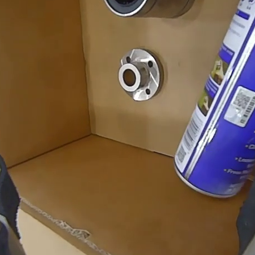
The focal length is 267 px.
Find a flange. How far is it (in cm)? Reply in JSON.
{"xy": [139, 75], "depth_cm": 23.5}
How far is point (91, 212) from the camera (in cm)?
20.3
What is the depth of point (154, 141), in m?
0.269
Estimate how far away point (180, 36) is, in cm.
21.7
